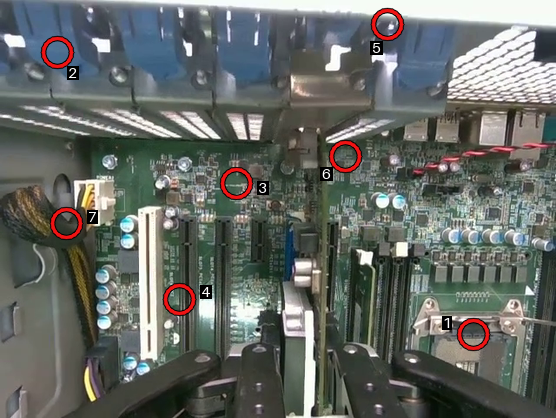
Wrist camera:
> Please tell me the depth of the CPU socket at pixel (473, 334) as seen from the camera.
Approx. 0.217 m.
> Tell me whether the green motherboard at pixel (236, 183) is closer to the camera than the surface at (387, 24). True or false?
False.
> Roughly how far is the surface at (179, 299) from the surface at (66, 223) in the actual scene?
Approx. 0.084 m.
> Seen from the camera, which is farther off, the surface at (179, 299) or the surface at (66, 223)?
The surface at (179, 299).
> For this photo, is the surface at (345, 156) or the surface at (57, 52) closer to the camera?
The surface at (57, 52).
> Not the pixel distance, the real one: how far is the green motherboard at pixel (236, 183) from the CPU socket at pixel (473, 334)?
Approx. 0.178 m.
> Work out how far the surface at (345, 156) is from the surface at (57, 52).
Approx. 0.155 m.
